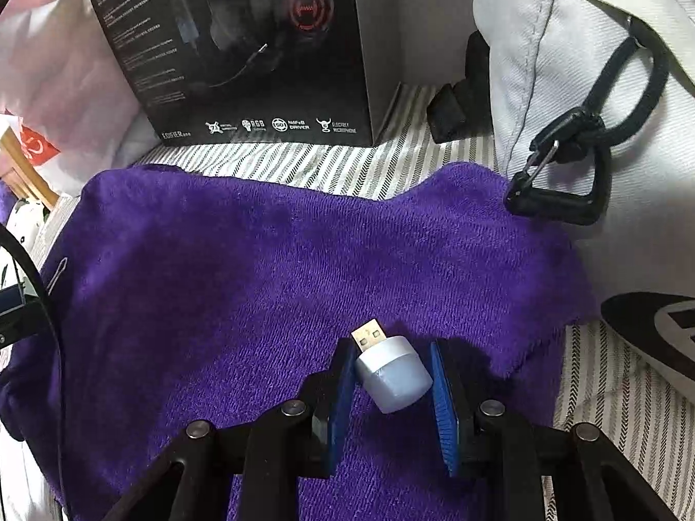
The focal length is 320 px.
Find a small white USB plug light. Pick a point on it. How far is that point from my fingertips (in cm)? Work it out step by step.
Where the fingertips would meet: at (395, 354), depth ~ 12.9 cm
Small white USB plug light: at (393, 375), depth ~ 10.2 cm
Ahead = object depth - fingertip depth = 10.2 - 12.9 = -2.7 cm
Right of the fingertips ~ -0.1 cm
Down from the fingertips ~ 0.0 cm
Distance = sqrt(ahead**2 + right**2 + down**2) = sqrt((-2.7)**2 + (-0.1)**2 + 0.0**2) = 2.7 cm
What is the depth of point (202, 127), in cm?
20.3
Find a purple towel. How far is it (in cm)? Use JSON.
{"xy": [199, 297], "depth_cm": 14.7}
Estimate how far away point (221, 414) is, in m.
0.117
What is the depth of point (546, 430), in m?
0.069
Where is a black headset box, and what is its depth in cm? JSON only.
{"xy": [244, 29], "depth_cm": 12.8}
